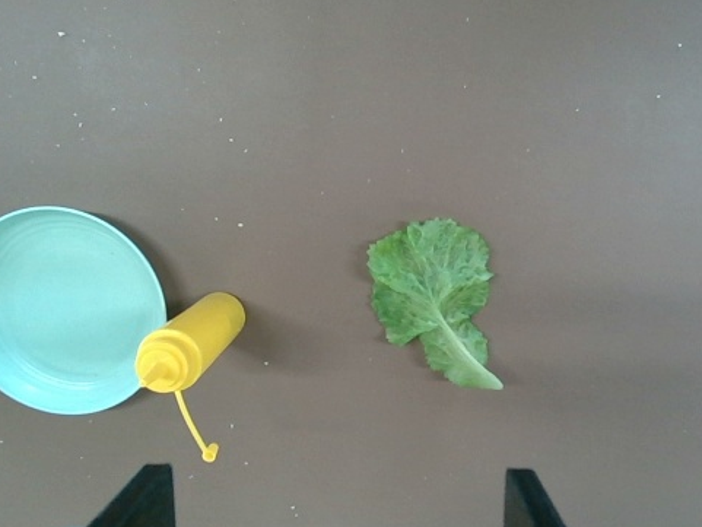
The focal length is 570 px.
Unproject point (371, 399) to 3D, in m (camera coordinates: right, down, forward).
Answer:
(0.021, 0.134, 0.553)

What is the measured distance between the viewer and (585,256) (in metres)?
0.515

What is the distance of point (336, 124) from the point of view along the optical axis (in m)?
0.511

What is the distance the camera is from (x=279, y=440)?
568 millimetres

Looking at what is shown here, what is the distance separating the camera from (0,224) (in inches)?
20.57

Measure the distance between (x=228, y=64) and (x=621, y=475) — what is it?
1.791 feet

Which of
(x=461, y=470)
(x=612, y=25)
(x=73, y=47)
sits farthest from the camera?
(x=461, y=470)

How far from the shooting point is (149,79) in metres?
0.514

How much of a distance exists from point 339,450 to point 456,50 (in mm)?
395

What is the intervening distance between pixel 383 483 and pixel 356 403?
91 mm

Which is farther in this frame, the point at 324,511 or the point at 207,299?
the point at 324,511

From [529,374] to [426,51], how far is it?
0.315 metres

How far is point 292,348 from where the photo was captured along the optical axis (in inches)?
21.63

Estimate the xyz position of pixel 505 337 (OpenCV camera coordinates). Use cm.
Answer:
(14.9, 7.2, 53.3)

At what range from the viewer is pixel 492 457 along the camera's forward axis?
0.555m

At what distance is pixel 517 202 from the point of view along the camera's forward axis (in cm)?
51.2

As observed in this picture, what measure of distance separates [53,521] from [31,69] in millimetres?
453

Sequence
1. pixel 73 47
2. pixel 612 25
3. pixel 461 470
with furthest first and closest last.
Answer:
pixel 461 470 > pixel 73 47 > pixel 612 25

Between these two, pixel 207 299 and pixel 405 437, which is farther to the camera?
pixel 405 437

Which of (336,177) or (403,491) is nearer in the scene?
(336,177)

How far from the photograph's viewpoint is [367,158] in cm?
51.4

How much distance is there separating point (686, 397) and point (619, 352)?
0.276 feet

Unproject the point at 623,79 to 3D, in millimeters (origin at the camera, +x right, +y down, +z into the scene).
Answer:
(242, -163, 488)
